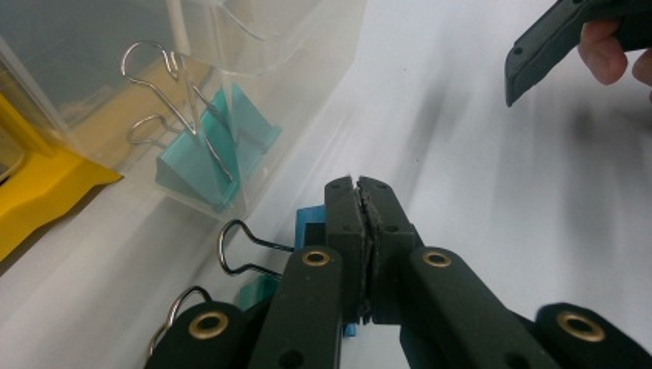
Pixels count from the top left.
Query: distance from camera to the surface at (172,243)? (in mm) Roughly is fine. Spell it out.
Result: One hundred forty-one millimetres.
Query: distance from camera to the surface at (606,162)? (in mm) Roughly is fine. Spell it out.
Result: One hundred eighty-four millimetres.
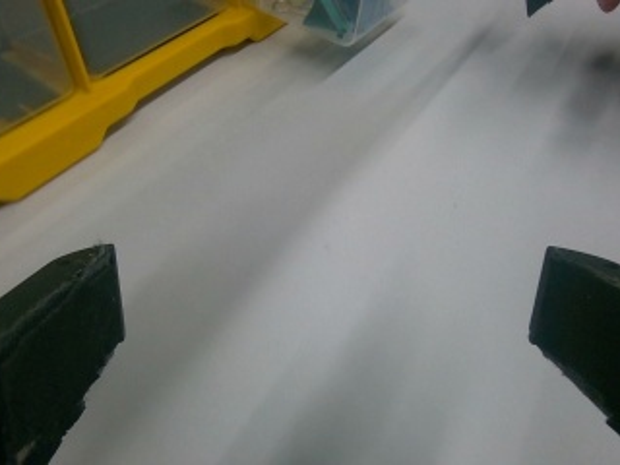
Query: distance from camera to the surface at (194,332)? (in mm) Roughly is fine. Spell it out.
Result: One hundred sixty-five millimetres.
Query: distance from camera to the surface at (305,72)? (in mm) Roughly is fine. Spell it out.
Result: Two hundred eighty-five millimetres.
